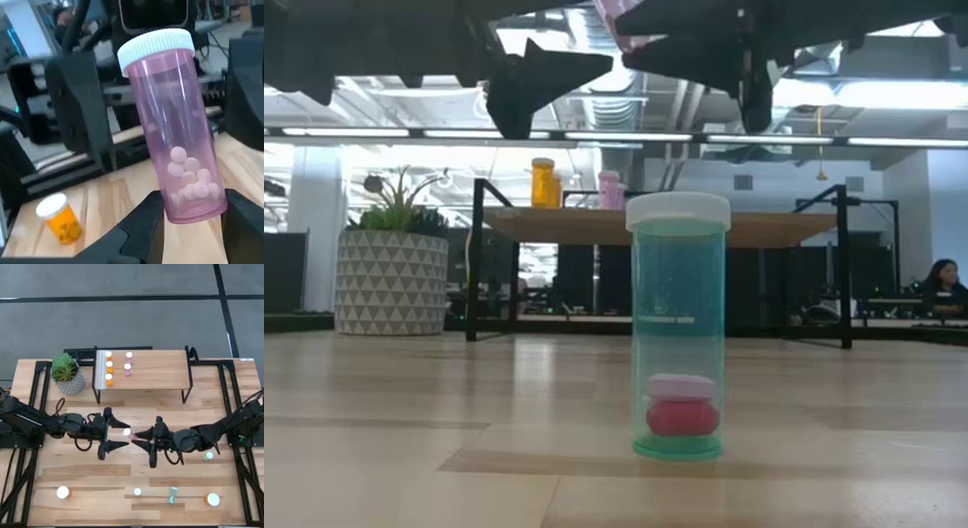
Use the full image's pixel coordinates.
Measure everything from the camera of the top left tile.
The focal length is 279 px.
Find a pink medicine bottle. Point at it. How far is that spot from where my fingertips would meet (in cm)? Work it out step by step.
Where the fingertips would meet: at (193, 202), depth ≈ 10.9 cm
Pink medicine bottle: at (173, 128), depth ≈ 9.2 cm
Ahead = object depth − fingertip depth = 9.2 − 10.9 = -1.7 cm
Right of the fingertips ≈ -0.8 cm
Down from the fingertips ≈ -2.7 cm
Total distance = √(ahead² + right² + down²) = √((-1.7)² + (-0.8)² + (-2.7)²) = 3.3 cm
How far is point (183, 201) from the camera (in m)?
0.09
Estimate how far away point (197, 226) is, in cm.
37.6
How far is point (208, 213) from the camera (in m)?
0.09
